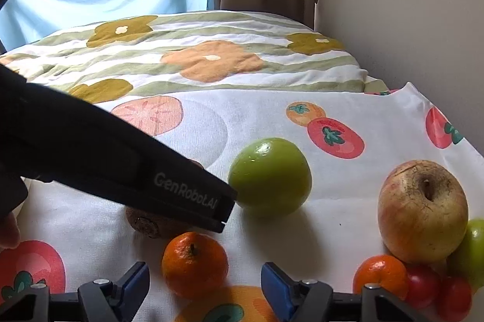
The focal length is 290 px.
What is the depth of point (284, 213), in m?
0.19
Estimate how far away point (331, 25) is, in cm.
105.9
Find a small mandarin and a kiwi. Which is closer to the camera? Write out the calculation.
Small mandarin: pixel (195, 258), depth ≈ 15.3 cm
Kiwi: pixel (147, 225), depth ≈ 17.7 cm
Depths: 15.3 < 17.7
Closer to the camera: small mandarin
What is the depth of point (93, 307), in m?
0.08
